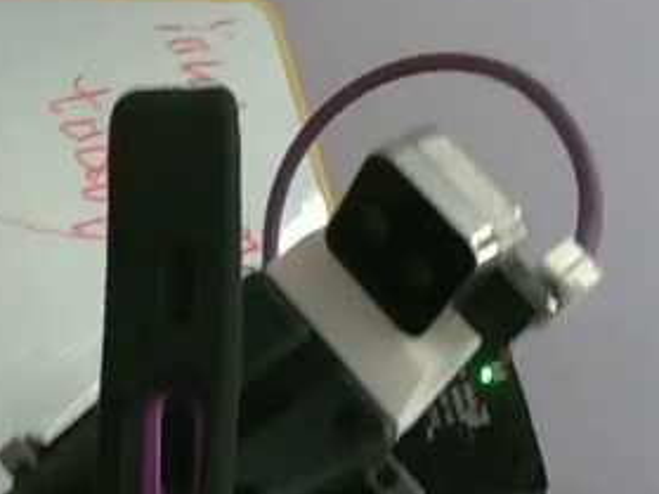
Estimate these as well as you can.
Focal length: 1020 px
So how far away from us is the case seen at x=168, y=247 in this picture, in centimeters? 9.0 cm
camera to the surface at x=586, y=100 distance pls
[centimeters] 79.3 cm
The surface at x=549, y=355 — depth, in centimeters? 80.2 cm
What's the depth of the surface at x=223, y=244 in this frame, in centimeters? 9.0 cm
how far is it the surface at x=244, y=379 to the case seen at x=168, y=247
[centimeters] 17.3 cm
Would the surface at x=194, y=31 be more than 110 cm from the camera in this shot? No
